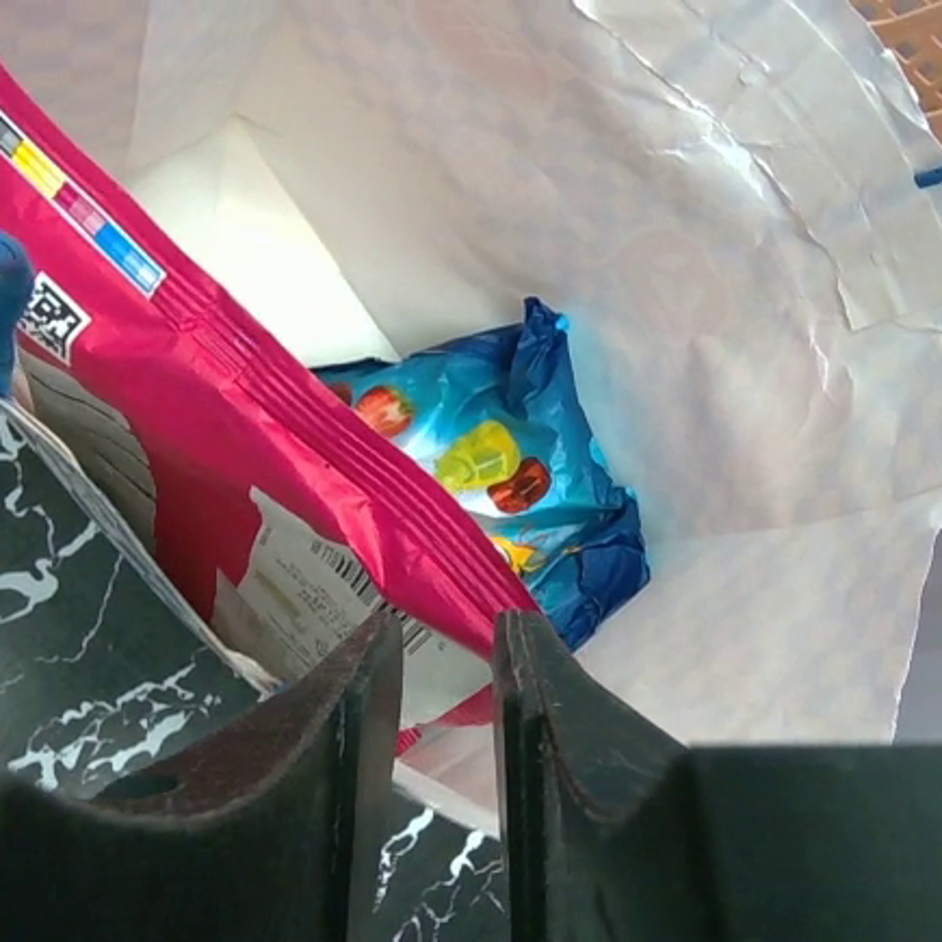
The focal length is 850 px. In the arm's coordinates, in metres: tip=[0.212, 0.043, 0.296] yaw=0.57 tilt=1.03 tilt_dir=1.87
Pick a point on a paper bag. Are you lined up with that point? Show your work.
Paper bag: pixel (674, 172)
Spot straight below the gripper: (440, 623)
Offset right in the picture ≈ 0.120 m
Offset up in the picture ≈ 0.154 m
Picture right, in the arm's axes = (cos(yaw), sin(yaw)) = (cos(0.57), sin(0.57)) = (0.842, 0.540)
Picture up, in the arm's axes = (-sin(yaw), cos(yaw)) = (-0.540, 0.842)
Move = offset right * picture right + offset up * picture up = 0.120 * (0.842, 0.540) + 0.154 * (-0.540, 0.842) = (0.018, 0.194) m
Goal = tip + move = (0.212, 0.043) + (0.018, 0.194) = (0.230, 0.237) m
Distance to move = sqrt(0.018^2 + 0.194^2) = 0.195 m
Lined up (within 0.02 m)? 0.195 >= 0.02, so no
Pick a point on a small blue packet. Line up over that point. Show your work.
Small blue packet: pixel (481, 410)
Spot straight below the gripper: (440, 623)
Offset right in the picture ≈ 0.098 m
Offset up in the picture ≈ 0.090 m
Picture right, in the arm's axes = (cos(yaw), sin(yaw)) = (cos(0.57), sin(0.57)) = (0.842, 0.540)
Picture up, in the arm's axes = (-sin(yaw), cos(yaw)) = (-0.540, 0.842)
Move = offset right * picture right + offset up * picture up = 0.098 * (0.842, 0.540) + 0.090 * (-0.540, 0.842) = (0.034, 0.129) m
Goal = tip + move = (0.212, 0.043) + (0.034, 0.129) = (0.246, 0.172) m
Distance to move = sqrt(0.034^2 + 0.129^2) = 0.133 m
Lined up before moving (within 0.02 m)? 0.133 >= 0.02, so no
